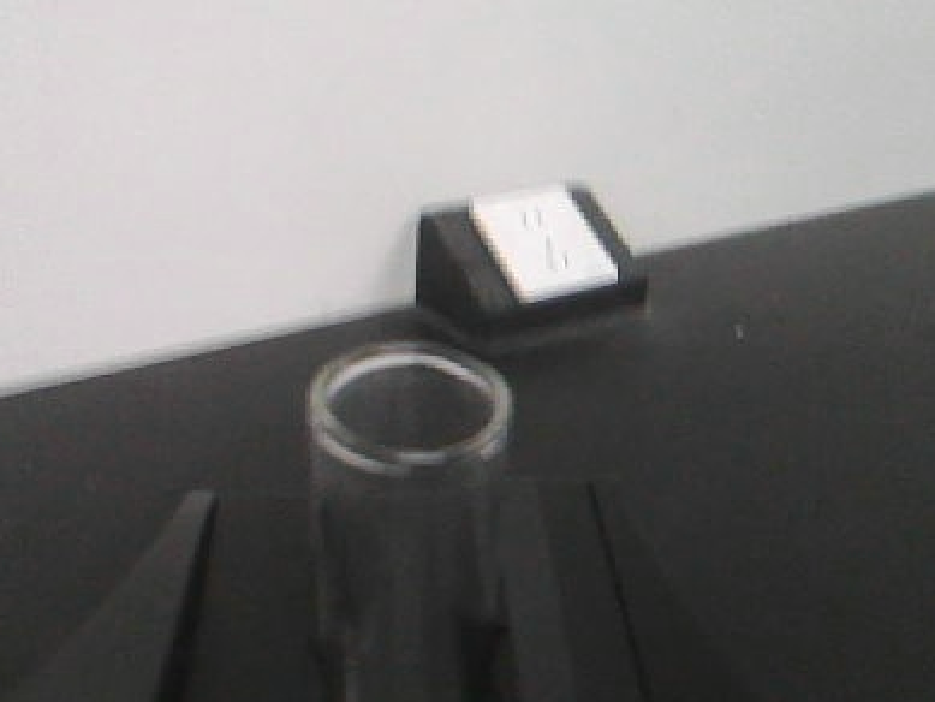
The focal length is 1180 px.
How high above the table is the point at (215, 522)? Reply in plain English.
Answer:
It's 27.7 cm up.
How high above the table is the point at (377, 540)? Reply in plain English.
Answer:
Its height is 28.5 cm.
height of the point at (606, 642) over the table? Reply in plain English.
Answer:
Its height is 27.9 cm.
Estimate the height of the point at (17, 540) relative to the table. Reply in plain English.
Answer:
Its height is 0.0 cm.
